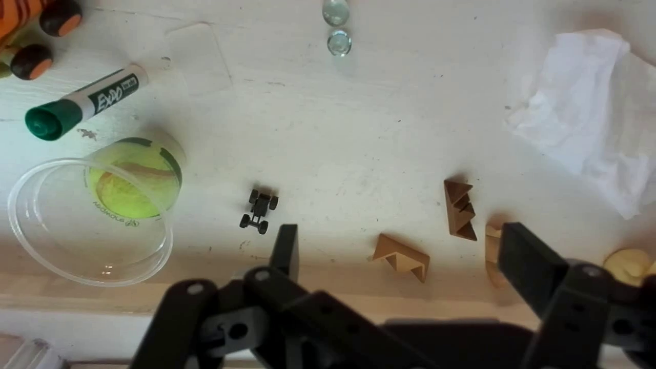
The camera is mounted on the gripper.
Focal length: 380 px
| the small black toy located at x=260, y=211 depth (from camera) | 0.342 m |
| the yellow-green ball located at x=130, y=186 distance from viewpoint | 0.264 m |
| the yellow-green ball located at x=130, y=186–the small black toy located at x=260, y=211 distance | 0.112 m |
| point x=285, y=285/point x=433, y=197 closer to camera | point x=285, y=285 |
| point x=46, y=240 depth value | 0.248 m |
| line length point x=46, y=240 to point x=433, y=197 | 0.308 m |
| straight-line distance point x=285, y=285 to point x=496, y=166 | 0.294 m |
